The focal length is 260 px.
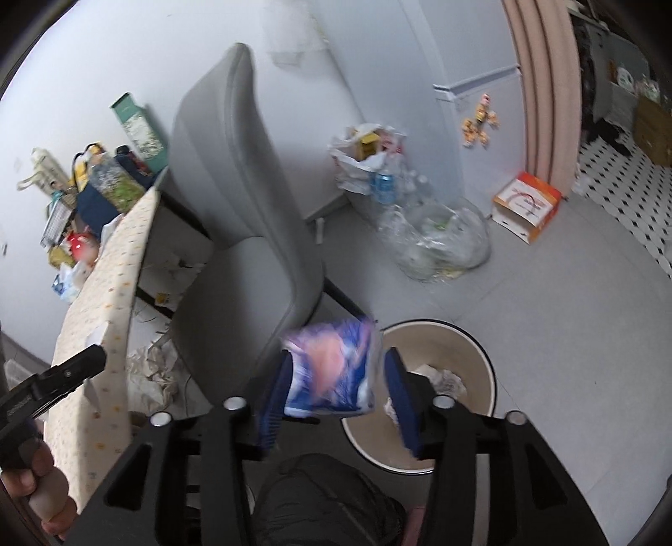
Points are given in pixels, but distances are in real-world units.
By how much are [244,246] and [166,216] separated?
23.62 inches

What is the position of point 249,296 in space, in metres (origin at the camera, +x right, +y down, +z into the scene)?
(-0.195, 0.020, 0.561)

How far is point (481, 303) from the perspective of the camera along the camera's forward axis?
751 mm

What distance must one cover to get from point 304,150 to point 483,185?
72.7 cm

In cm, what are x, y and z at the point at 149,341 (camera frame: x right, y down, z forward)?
(-106.5, 30.6, 116.9)

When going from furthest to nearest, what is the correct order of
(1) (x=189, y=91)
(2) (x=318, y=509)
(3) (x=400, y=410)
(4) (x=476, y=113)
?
(4) (x=476, y=113)
(1) (x=189, y=91)
(2) (x=318, y=509)
(3) (x=400, y=410)

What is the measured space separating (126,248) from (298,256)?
1.007 feet

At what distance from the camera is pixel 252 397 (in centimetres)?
8.0

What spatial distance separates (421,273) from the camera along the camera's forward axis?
0.846m

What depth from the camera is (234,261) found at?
2.179 ft

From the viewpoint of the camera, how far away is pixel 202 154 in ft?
1.708

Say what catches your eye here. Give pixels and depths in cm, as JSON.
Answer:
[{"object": "blurred blue wrapper", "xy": [332, 369], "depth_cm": 12.9}, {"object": "bin", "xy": [478, 348], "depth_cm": 32.5}, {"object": "grey chair", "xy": [235, 209], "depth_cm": 63.2}]

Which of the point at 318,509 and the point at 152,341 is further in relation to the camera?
the point at 152,341

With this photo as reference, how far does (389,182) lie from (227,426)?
836mm

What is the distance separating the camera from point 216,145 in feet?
1.582

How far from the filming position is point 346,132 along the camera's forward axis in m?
0.932

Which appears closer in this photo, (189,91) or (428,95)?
(189,91)

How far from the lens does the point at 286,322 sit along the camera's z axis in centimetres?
49.1
